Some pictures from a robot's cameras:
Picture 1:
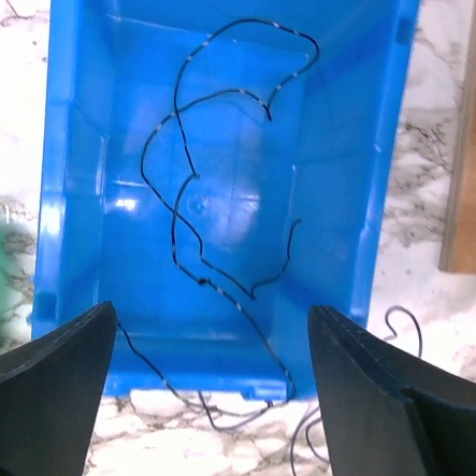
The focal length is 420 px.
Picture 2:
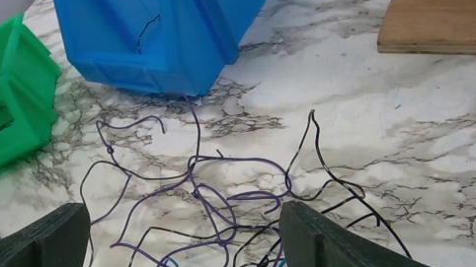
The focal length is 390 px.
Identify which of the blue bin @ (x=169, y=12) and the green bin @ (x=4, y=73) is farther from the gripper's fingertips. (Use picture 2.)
The green bin
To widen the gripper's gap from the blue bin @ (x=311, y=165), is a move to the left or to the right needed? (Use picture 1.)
Left
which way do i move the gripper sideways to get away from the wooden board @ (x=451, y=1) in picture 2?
Left
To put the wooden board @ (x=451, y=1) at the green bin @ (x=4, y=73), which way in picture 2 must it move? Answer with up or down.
Down
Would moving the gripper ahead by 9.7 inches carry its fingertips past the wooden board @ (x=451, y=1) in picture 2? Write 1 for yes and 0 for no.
1
